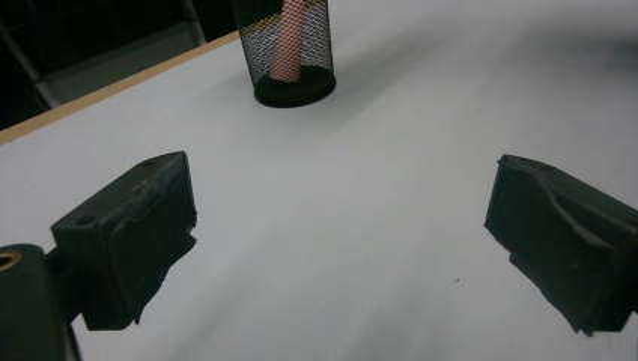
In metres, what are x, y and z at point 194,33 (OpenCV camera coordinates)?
(-0.659, -0.778, 1.720)

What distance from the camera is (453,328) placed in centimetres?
13.9

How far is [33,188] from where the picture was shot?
0.255m

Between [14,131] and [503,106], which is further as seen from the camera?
[14,131]

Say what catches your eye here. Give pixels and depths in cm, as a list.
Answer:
- cup (291, 45): 27.5 cm

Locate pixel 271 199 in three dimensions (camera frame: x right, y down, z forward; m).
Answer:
(-0.031, 0.012, 0.215)

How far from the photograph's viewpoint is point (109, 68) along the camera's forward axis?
4.898 feet

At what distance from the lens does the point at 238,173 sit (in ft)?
0.787

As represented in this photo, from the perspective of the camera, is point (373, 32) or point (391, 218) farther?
point (373, 32)

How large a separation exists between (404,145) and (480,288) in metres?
0.120

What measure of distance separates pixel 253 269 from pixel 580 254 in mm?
145

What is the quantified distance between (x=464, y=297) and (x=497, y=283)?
0.059ft

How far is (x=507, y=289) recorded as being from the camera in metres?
0.150

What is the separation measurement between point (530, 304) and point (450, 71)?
0.247 meters

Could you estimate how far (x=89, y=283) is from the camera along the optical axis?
0.206ft

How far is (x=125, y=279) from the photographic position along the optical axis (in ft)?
0.216

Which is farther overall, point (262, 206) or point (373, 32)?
point (373, 32)

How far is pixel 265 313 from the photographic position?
0.509 feet
